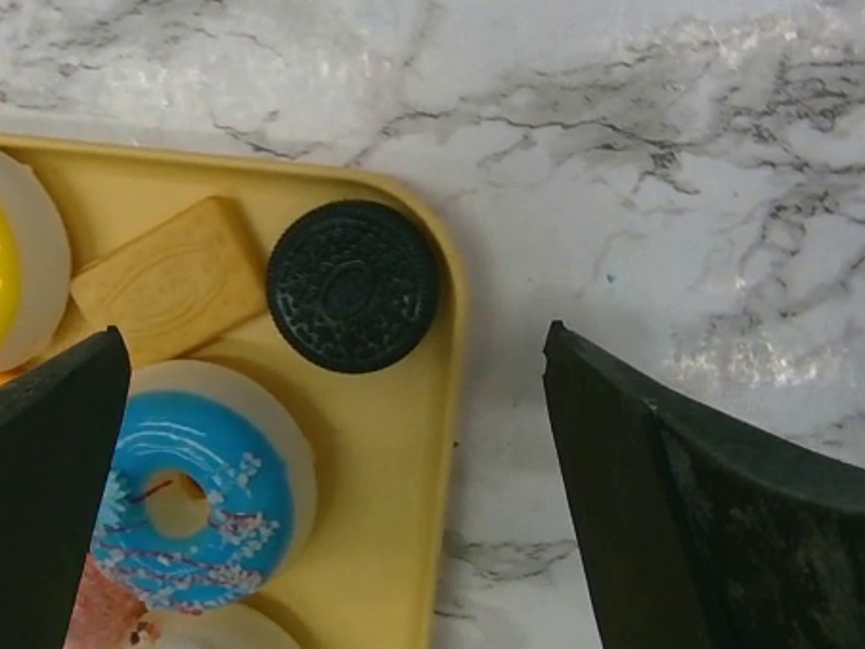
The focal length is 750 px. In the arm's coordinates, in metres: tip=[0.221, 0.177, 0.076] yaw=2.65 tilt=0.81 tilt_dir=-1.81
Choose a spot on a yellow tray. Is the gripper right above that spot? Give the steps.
Yellow tray: at (353, 598)
Going straight down, the gripper lands at: (387, 313)
Gap right in the picture ≈ -0.015 m
Gap up in the picture ≈ -0.089 m
Picture right, in the arm's axes = (cos(yaw), sin(yaw)) = (cos(2.65), sin(2.65)) = (-0.882, 0.472)
Picture up, in the arm's axes = (-sin(yaw), cos(yaw)) = (-0.472, -0.882)
Move = gap right × picture right + gap up × picture up = -0.015 × (-0.882, 0.472) + (-0.089) × (-0.472, -0.882) = (0.055, 0.071) m
Goal = tip + move = (0.221, 0.177) + (0.055, 0.071) = (0.276, 0.248) m
Length of the move = √(0.055² + 0.071²) = 0.090 m
Lined up (within 0.02 m)? 0.090 ≥ 0.02, so no
